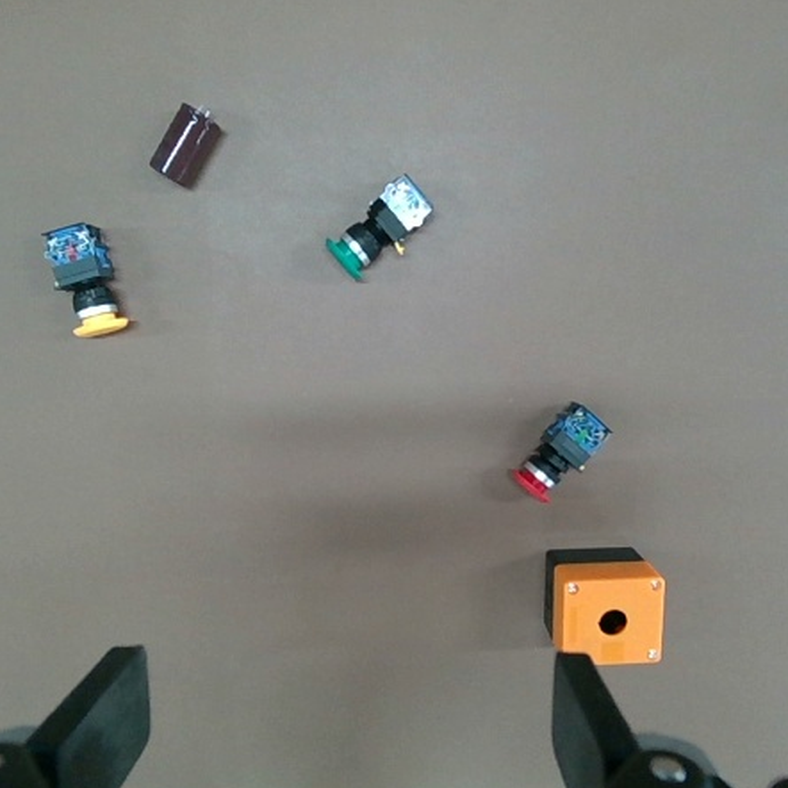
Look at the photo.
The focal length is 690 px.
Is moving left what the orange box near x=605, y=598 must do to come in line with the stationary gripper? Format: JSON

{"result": true}

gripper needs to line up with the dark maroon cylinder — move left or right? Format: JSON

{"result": "left"}

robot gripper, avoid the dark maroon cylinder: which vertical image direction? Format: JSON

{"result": "down"}

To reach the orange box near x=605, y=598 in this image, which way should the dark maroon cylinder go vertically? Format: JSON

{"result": "down"}

